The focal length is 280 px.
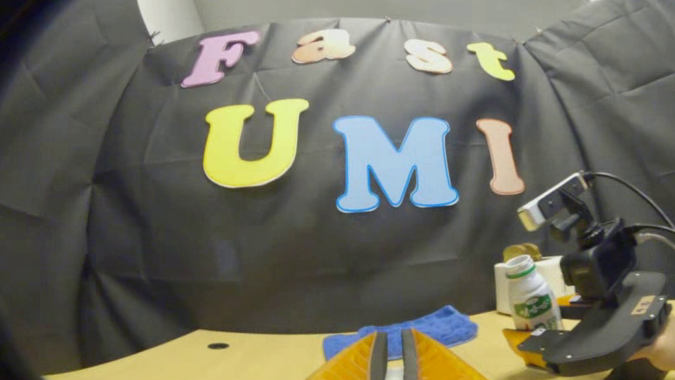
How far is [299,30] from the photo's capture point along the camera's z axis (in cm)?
98.9

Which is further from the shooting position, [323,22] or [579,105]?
[323,22]

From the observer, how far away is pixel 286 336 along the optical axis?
683 mm

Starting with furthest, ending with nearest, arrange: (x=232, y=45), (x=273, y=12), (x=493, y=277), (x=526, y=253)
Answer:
(x=273, y=12) → (x=232, y=45) → (x=493, y=277) → (x=526, y=253)

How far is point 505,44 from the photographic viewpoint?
1032mm

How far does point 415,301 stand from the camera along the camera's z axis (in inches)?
27.99

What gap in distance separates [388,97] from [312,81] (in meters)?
0.268

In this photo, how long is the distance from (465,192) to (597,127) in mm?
606

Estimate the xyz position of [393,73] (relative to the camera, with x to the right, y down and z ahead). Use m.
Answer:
(0.179, -0.479, 0.921)

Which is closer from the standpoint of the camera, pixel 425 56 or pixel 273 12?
pixel 425 56

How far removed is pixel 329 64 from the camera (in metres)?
0.926

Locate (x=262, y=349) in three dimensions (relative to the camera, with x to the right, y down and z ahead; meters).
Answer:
(-0.208, 0.430, 0.569)

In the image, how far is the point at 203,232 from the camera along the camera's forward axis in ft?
2.455

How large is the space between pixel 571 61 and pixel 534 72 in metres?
0.207

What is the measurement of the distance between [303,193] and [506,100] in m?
0.865

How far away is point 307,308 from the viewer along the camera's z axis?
0.707m

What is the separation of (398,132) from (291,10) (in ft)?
3.199

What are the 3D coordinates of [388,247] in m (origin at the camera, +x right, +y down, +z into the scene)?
(0.139, 0.178, 0.751)

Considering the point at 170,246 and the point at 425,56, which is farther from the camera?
the point at 425,56

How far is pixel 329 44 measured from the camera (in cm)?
96.3

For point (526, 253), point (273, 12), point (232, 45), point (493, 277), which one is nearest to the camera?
point (526, 253)

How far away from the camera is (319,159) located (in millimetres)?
813

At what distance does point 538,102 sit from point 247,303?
132.5 centimetres
